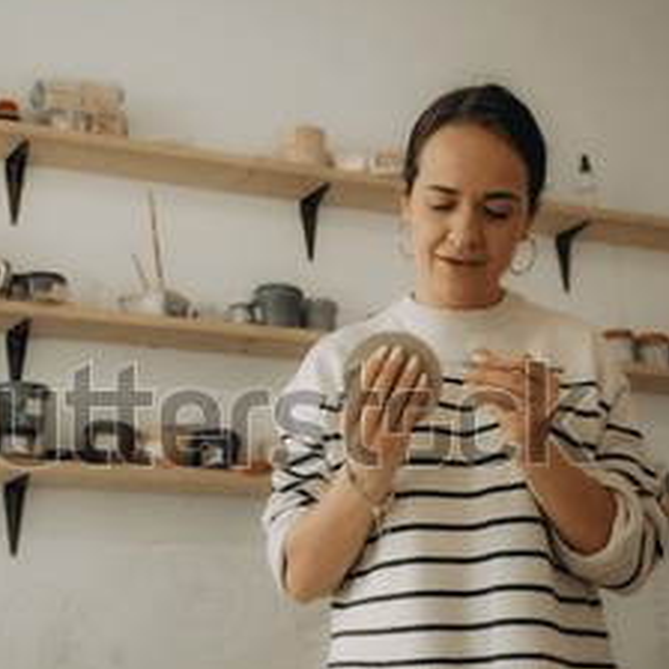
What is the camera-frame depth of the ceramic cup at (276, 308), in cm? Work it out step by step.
Edges: (252, 301), (306, 301)
Physical size across the line of sight ≈ 10.6 cm
Size in pixels = 306 - 252 = 54 px
Focal length ≈ 1230 px
Depth = focal length × physical size / size in pixels = 1230 × 10.6 / 54 = 241.4 cm
